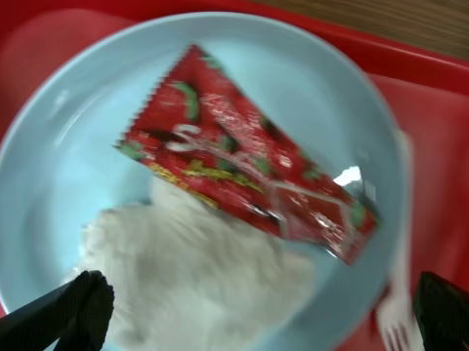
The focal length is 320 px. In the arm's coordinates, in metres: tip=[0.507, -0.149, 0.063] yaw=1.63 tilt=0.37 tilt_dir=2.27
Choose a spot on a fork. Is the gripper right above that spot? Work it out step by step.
Fork: pixel (398, 328)
Spot straight below the gripper: (224, 216)
Error right in the picture ~ 0.115 m
Error up in the picture ~ -0.091 m
Picture right, in the arm's axes = (cos(yaw), sin(yaw)) = (cos(1.63), sin(1.63)) = (-0.059, 0.998)
Picture up, in the arm's axes = (-sin(yaw), cos(yaw)) = (-0.998, -0.059)
Move = error right * picture right + error up * picture up = 0.115 * (-0.059, 0.998) + (-0.091) * (-0.998, -0.059) = (0.084, 0.120) m
Target = tip + move = (0.507, -0.149) + (0.084, 0.120) = (0.591, -0.029) m
Length of the move = sqrt(0.084**2 + 0.120**2) = 0.146 m
Lined up (within 0.02 m)? 0.146 >= 0.02, so no
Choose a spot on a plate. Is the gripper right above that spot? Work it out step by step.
Plate: pixel (62, 176)
Spot straight below the gripper: (224, 216)
Error right in the picture ~ -0.067 m
Error up in the picture ~ 0.025 m
Picture right, in the arm's axes = (cos(yaw), sin(yaw)) = (cos(1.63), sin(1.63)) = (-0.059, 0.998)
Picture up, in the arm's axes = (-sin(yaw), cos(yaw)) = (-0.998, -0.059)
Move = error right * picture right + error up * picture up = -0.067 * (-0.059, 0.998) + 0.025 * (-0.998, -0.059) = (-0.021, -0.068) m
Target = tip + move = (0.507, -0.149) + (-0.021, -0.068) = (0.486, -0.217) m
Length of the move = sqrt((-0.021)**2 + (-0.068)**2) = 0.071 m
Lined up (within 0.02 m)? 0.071 >= 0.02, so no
